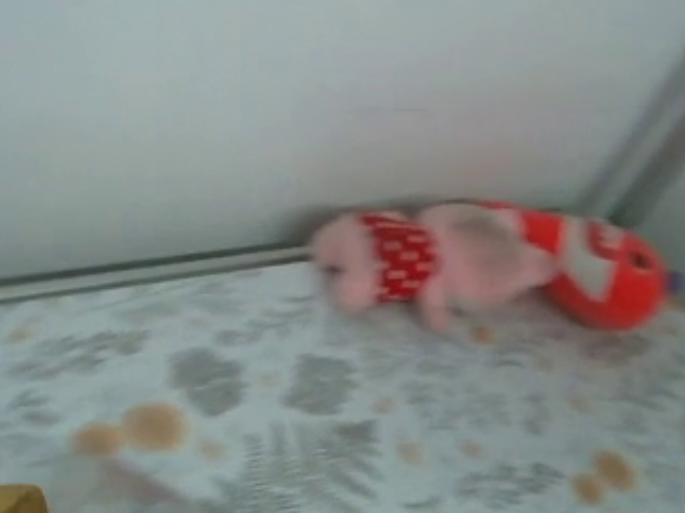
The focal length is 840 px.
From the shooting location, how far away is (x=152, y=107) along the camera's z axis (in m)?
0.614

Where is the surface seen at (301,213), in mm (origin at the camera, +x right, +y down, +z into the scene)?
(-39, -41, 799)

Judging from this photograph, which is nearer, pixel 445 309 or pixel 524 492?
pixel 524 492

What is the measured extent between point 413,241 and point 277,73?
0.628 ft

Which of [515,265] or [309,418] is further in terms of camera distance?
[515,265]

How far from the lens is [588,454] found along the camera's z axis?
0.722 m

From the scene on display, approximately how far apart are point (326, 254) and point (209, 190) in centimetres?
11.8

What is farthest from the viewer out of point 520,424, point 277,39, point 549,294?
point 549,294

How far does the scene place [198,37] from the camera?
588mm

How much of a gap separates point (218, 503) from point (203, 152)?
27.1 centimetres

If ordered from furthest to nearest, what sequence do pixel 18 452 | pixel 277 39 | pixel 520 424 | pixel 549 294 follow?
1. pixel 549 294
2. pixel 520 424
3. pixel 277 39
4. pixel 18 452

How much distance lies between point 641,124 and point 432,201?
11.89 inches

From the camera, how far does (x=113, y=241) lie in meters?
0.697

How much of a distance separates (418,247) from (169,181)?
0.220 m

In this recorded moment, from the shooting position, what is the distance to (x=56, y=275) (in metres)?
0.691

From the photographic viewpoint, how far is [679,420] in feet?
2.606

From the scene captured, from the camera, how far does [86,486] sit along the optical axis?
0.507 meters

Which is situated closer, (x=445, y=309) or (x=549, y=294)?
(x=445, y=309)

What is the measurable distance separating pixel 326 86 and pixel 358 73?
0.100 ft

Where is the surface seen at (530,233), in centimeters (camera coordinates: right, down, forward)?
(18.3, -2.3, 81.3)

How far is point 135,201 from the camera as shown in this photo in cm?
67.5

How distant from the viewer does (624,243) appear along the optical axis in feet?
2.602

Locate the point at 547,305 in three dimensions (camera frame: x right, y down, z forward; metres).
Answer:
(0.208, 0.049, 0.848)
